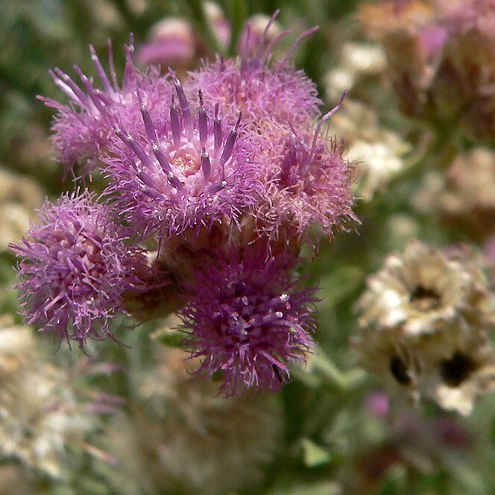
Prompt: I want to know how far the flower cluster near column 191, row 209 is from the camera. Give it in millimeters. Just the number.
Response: 54

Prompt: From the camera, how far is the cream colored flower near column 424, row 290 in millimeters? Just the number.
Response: 67

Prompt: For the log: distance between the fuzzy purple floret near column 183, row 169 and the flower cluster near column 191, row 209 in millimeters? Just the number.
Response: 3

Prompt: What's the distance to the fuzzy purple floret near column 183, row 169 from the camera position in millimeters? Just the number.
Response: 56

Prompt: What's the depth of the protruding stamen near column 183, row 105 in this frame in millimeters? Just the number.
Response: 57

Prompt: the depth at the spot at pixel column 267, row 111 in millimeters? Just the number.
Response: 59

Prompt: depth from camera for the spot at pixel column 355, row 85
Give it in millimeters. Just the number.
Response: 85

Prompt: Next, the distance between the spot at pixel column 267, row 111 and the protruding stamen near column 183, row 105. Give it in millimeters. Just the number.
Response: 5

